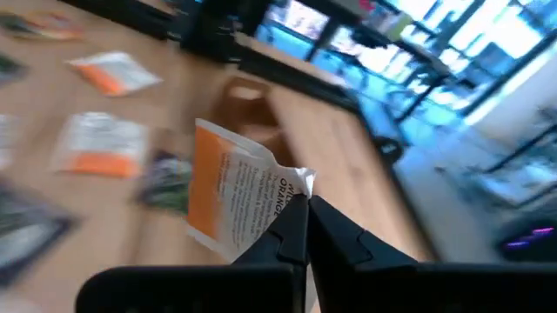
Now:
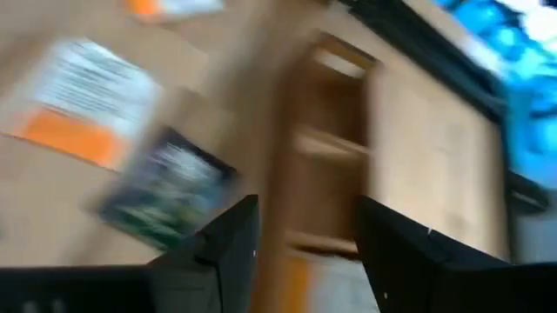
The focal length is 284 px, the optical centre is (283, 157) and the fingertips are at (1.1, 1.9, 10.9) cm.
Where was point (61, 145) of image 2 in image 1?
[99, 170]
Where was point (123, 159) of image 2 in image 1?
[138, 171]
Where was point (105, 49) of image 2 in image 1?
[101, 114]
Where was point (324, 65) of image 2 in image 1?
[237, 97]
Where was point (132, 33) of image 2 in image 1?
[111, 104]
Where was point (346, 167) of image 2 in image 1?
[276, 145]
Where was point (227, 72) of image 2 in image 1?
[181, 114]
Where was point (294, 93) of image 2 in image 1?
[226, 117]
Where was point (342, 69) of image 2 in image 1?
[249, 96]
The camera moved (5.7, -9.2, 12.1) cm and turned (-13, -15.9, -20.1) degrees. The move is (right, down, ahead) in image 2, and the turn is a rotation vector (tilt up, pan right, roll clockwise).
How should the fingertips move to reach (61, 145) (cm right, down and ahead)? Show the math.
Match in image 1: (99, 170)
Lens distortion: small
Without the rotation = (99, 170) rotated by (13, 15.9, 20.1) degrees = (207, 62)
Shift in x = 207 - 61 = 146 px
Pixels from centre = 207 - 283 = -76 px
Depth = (focal length · move right - pixels from centre · move ahead) / shift = (284 · 5.7 - (-76) · 12.1) / 146 = (1618.8 - (-919.6)) / 146 = 2538.4 / 146 = 17.4 cm
Right of the camera ≈ -13.8 cm
Down from the camera ≈ -0.8 cm
From the fingertips = (right, down, depth) - fingertips = (-13.8, -0.8, 17.4) - (1.1, 1.9, 10.9) = (-14.9, -2.7, 6.5) cm
Between the fingers? no
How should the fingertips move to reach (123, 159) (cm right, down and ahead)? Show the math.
Match in image 1: (138, 171)
Lens distortion: small
Without the rotation = (138, 171) rotated by (13, 15.9, 20.1) degrees = (238, 74)
Shift in x = 238 - 123 = 115 px
Pixels from centre = 238 - 283 = -45 px
Depth = (focal length · move right - pixels from centre · move ahead) / shift = (284 · 5.7 - (-45) · 12.1) / 115 = (1618.8 - (-544.5)) / 115 = 2163.3 / 115 = 18.8 cm
Right of the camera ≈ -10.8 cm
Down from the camera ≈ 0.1 cm
From the fingertips = (right, down, depth) - fingertips = (-10.8, 0.1, 18.8) - (1.1, 1.9, 10.9) = (-11.9, -1.8, 7.9) cm
Between the fingers? no
